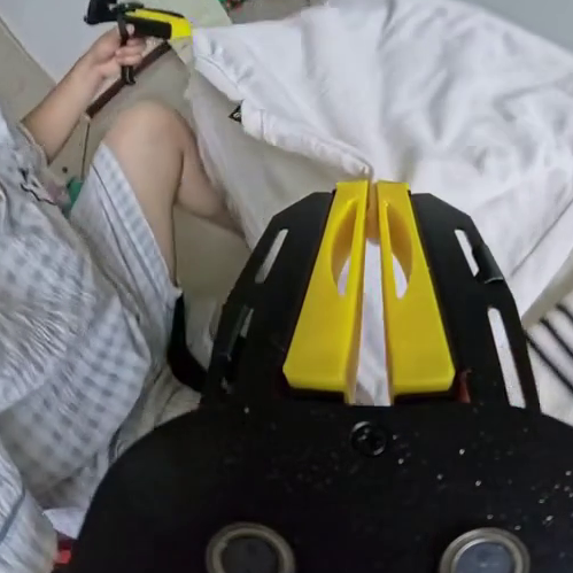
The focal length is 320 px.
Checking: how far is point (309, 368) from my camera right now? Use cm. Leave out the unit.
6.9
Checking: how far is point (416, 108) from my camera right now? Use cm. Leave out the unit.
24.1
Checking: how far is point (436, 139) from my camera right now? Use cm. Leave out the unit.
22.2
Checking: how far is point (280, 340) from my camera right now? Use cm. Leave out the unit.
7.5
